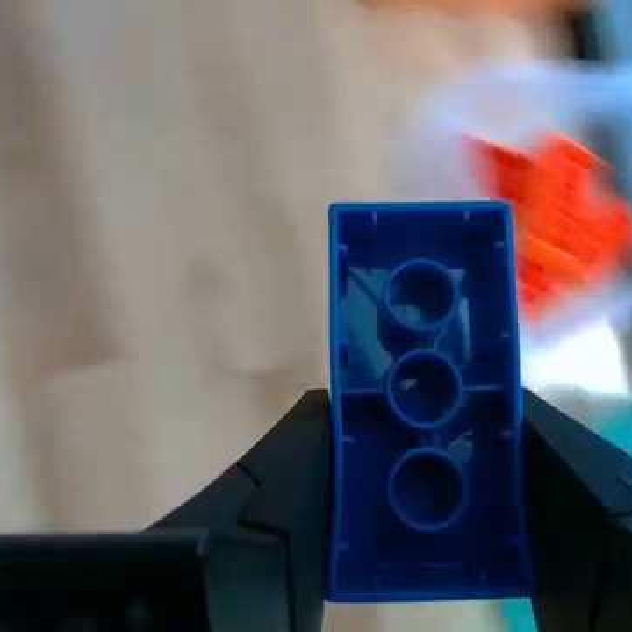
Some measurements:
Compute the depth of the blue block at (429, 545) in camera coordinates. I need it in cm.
8.7 cm.

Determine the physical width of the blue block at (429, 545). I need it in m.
0.029 m.

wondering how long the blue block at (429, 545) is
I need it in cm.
6.1 cm.

